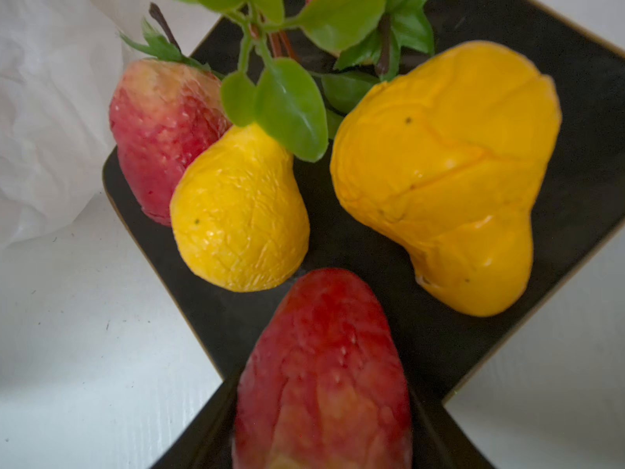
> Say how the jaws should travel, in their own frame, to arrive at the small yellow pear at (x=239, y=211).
2.7cm left / 5.3cm up / 2.0cm forward
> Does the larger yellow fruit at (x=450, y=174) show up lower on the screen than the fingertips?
no
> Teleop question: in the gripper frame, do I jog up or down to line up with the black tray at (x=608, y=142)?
up
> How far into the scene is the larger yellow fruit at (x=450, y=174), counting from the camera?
about 6.2cm
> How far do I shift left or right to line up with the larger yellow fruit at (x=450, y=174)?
3.1cm right
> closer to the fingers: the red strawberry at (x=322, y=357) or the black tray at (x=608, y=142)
the red strawberry
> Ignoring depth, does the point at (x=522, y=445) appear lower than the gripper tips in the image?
yes
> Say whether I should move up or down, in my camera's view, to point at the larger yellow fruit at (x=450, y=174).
up
